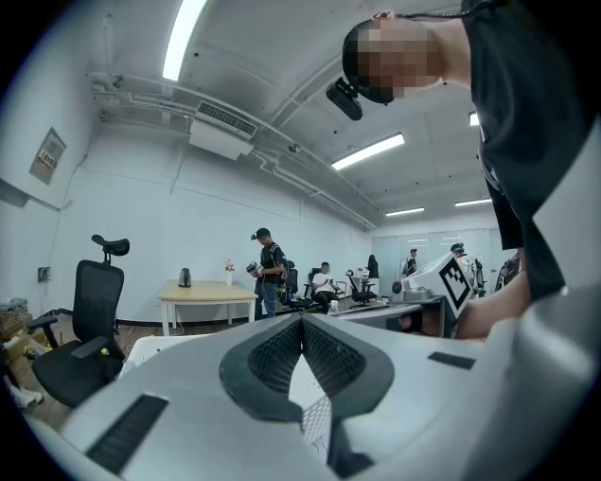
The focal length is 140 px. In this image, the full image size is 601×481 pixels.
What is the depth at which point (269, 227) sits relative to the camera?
2923mm

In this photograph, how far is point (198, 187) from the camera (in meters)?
2.027

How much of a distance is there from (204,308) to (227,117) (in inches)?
115.88

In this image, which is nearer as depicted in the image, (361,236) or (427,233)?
(427,233)

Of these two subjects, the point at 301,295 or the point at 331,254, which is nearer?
the point at 301,295

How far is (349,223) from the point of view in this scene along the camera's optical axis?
5119 mm

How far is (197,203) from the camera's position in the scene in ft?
6.619

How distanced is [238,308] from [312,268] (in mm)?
1996

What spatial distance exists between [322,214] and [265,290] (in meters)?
2.774

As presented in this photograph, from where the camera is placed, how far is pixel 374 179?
3.783 m

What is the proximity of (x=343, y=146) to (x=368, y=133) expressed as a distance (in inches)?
24.13

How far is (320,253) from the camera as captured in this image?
3848mm

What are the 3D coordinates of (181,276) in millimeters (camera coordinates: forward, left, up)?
(1387, 1426, -434)

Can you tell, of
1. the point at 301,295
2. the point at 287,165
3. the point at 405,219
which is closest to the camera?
the point at 287,165

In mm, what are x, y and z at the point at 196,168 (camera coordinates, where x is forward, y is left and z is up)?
(1993, 1793, 1259)

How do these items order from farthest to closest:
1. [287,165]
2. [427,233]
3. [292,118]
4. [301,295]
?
[427,233]
[301,295]
[287,165]
[292,118]

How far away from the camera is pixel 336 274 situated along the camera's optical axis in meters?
4.292

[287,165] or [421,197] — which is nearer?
[287,165]

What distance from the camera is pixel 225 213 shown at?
234.3cm

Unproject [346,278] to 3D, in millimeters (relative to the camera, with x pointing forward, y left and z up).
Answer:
(4710, -1601, -1324)

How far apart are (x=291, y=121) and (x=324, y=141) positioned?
80.1 cm

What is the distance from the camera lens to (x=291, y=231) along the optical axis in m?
3.300

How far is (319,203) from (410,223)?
3593mm
